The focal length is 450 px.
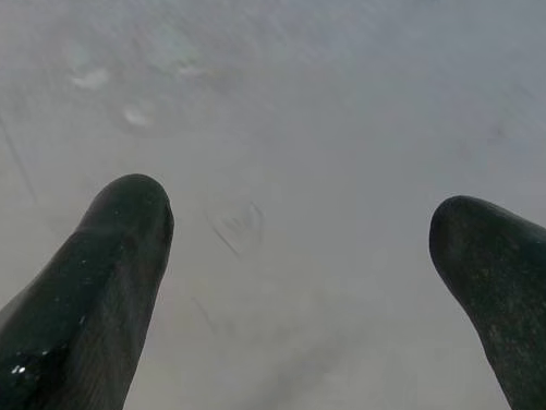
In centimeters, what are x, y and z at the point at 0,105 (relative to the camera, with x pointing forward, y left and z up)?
(19.7, 12.1, 4.4)

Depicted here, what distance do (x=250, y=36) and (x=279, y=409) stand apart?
1.002 ft

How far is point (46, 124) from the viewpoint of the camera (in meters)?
0.205

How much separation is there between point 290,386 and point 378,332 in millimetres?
89

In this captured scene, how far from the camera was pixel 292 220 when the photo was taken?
0.248 metres

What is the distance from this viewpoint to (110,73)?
0.632 feet

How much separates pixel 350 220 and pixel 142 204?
0.577 ft

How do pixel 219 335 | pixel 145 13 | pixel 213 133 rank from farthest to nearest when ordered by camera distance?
pixel 219 335, pixel 213 133, pixel 145 13

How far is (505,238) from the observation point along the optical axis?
7.9 centimetres

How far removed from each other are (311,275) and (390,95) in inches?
4.81

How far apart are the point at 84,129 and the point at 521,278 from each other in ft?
0.633

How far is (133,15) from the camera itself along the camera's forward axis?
178 mm

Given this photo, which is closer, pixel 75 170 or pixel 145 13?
pixel 145 13

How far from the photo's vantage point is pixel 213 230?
0.816ft

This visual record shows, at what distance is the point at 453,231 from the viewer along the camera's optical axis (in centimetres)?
9.5

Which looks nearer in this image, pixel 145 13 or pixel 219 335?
pixel 145 13

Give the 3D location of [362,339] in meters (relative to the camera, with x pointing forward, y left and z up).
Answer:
(0.320, -0.064, -0.096)

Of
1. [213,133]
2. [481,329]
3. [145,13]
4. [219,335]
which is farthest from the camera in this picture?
[219,335]

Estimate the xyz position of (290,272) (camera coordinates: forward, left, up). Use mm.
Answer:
(273, -11, -41)

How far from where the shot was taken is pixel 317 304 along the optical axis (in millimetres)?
294

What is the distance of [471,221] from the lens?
8.9cm

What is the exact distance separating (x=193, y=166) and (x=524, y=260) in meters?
0.174

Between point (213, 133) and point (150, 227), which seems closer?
point (150, 227)
